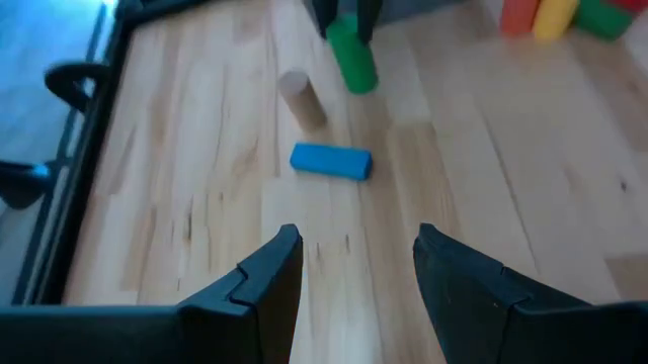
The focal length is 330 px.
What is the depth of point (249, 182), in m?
0.336
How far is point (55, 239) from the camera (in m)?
0.355
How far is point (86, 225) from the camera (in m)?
0.371
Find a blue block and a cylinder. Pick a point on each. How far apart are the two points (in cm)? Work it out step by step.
Blue block: pixel (325, 160), depth: about 30.7 cm
Cylinder: pixel (296, 87), depth: about 29.6 cm
Difference in the image plane: about 7.0 cm
Depth difference = 30.7 - 29.6 = 1.1 cm
Total distance = sqrt(difference in the image plane^2 + depth difference^2) = sqrt(7.0^2 + 1.1^2) = 7.1 cm
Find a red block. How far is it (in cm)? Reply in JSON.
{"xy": [513, 16], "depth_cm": 30.8}
